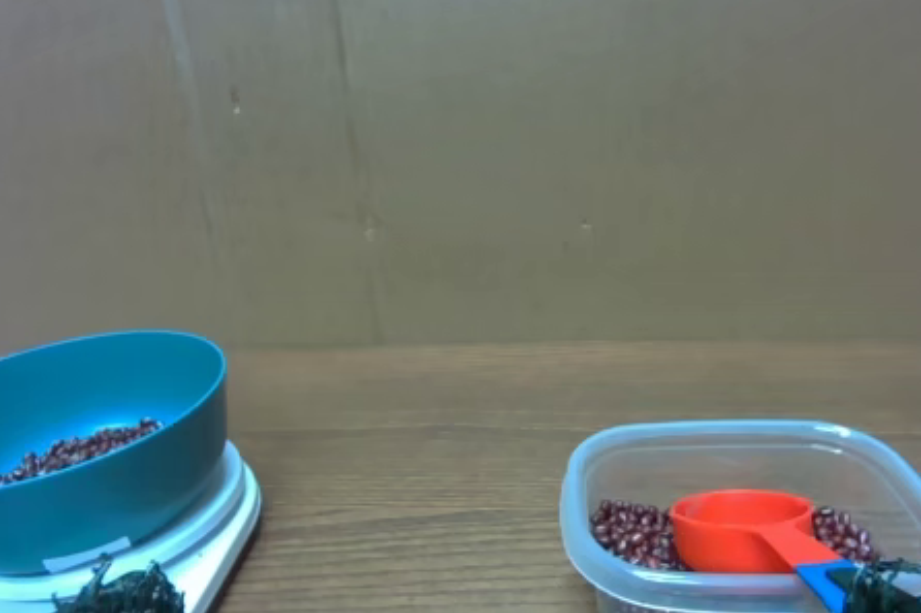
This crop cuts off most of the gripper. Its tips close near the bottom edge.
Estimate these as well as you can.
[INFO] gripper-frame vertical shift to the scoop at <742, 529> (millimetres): down 113
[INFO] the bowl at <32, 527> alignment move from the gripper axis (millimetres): left 212 / down 115
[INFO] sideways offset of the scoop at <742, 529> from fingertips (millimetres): right 96
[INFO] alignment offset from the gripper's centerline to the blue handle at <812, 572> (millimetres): right 105 / down 96
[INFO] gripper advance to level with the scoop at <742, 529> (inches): 6.3
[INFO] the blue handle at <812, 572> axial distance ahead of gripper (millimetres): 114
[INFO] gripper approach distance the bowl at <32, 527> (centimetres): 16.0
